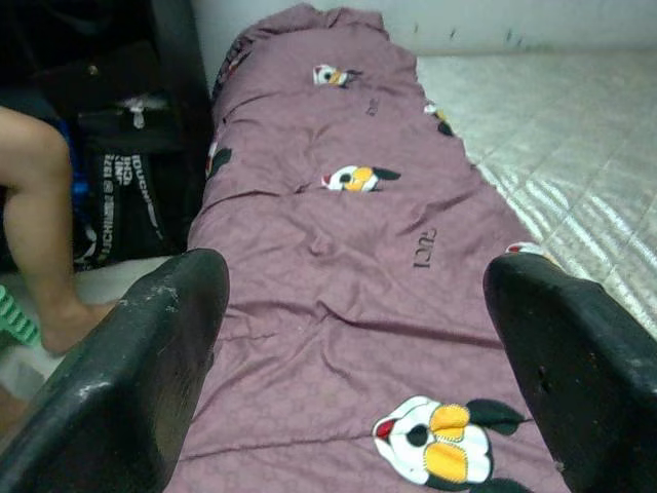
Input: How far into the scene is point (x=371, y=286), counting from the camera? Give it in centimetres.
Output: The distance between the lens and point (x=371, y=286) is 53.4cm.
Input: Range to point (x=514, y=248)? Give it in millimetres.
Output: The range from the camera to point (x=514, y=248) is 603mm.
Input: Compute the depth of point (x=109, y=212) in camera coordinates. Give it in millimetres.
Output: The camera sees point (x=109, y=212) at a depth of 1068mm.
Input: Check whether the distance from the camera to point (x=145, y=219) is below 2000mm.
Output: yes
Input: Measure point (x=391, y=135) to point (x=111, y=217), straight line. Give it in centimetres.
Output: The segment joining point (x=391, y=135) and point (x=111, y=217) has a length of 73.9cm.
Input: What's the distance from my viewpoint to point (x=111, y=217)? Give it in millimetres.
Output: In this image, the depth of point (x=111, y=217) is roughly 1073mm.
